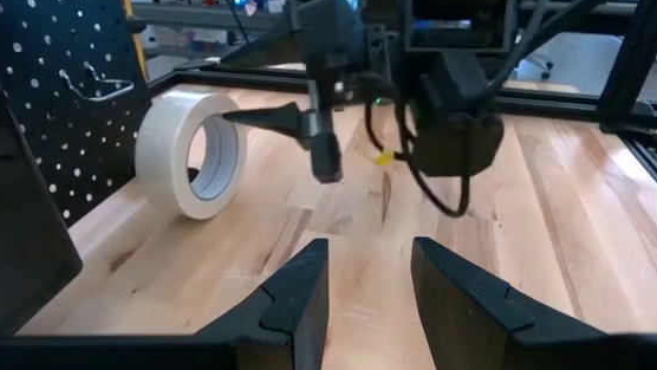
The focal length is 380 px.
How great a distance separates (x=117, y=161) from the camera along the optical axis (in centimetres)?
33.5

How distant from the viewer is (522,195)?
15.78 inches

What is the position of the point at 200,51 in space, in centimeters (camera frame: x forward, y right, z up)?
(254.7, -84.2, 87.8)

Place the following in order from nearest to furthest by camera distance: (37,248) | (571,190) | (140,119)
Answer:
(37,248), (140,119), (571,190)

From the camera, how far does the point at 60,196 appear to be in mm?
290

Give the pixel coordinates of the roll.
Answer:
(194, 148)

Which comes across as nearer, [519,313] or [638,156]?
[519,313]

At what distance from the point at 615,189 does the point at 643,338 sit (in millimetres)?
472

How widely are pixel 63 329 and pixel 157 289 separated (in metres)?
0.063

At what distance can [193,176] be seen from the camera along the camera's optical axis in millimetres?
422

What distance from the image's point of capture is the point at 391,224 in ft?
1.190

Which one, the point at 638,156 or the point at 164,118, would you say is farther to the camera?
the point at 638,156

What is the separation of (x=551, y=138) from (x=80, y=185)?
0.550 m

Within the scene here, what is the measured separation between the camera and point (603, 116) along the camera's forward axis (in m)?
0.557

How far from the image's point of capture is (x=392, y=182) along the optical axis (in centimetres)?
42.5

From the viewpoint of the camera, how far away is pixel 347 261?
1.047ft

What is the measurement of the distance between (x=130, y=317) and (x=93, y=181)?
118 millimetres

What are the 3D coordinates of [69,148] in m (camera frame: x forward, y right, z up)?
(0.292, -0.196, 0.028)
